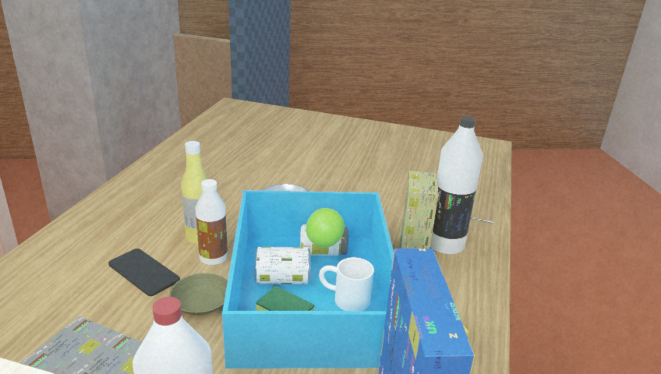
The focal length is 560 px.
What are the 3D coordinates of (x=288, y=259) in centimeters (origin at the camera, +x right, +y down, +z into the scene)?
(-8.2, 14.2, 110.3)

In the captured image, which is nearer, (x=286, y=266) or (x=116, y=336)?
(x=116, y=336)

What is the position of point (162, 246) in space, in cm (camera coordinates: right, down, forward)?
(-37.1, 13.2, 124.0)

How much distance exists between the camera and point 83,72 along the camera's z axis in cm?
244.1

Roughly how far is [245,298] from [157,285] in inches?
7.00

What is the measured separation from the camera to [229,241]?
1.271 metres

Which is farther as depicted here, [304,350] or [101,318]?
[101,318]

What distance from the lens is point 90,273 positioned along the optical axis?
114.5cm

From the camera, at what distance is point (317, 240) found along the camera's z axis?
3.708ft

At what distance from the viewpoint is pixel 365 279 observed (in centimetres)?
104.6

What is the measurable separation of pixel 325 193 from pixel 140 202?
0.489 m

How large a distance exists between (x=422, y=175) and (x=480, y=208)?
0.324 m

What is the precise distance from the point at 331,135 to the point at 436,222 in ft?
2.183

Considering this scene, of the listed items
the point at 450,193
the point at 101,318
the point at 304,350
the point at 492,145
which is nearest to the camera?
the point at 304,350

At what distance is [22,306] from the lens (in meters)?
1.051

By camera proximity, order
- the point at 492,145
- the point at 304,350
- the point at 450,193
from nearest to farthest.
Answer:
1. the point at 304,350
2. the point at 450,193
3. the point at 492,145

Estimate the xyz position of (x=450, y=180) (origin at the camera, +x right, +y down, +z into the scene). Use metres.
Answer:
(0.253, -0.014, 1.187)

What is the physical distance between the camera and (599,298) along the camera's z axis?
8.538ft

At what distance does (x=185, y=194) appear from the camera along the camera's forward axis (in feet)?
3.937

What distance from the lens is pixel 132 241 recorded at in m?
1.250

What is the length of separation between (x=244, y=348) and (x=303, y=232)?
1.089ft

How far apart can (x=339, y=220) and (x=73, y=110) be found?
6.204ft
